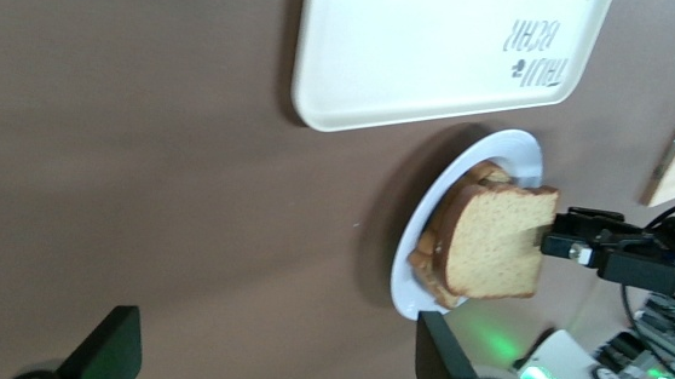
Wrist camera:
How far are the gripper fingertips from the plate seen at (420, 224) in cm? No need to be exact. 28 cm
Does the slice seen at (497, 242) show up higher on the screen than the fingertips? yep
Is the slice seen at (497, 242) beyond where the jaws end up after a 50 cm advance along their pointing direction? nope
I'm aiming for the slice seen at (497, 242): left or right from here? right
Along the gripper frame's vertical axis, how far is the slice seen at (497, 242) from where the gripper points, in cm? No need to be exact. down by 4 cm
